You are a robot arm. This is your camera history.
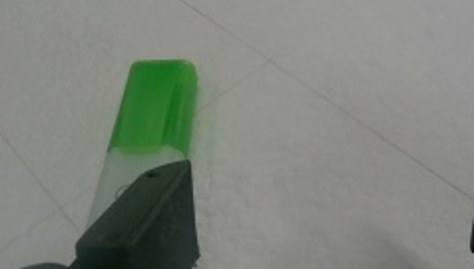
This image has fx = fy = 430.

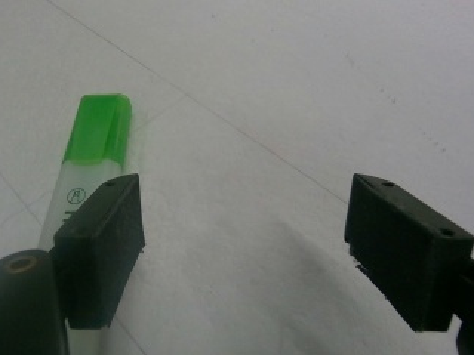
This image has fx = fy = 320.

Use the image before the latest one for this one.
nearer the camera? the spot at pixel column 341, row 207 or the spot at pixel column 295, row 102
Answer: the spot at pixel column 341, row 207
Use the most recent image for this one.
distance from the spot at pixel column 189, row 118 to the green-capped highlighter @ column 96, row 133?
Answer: about 4.7 cm
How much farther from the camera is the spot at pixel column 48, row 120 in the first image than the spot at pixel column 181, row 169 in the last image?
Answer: 2.5 cm
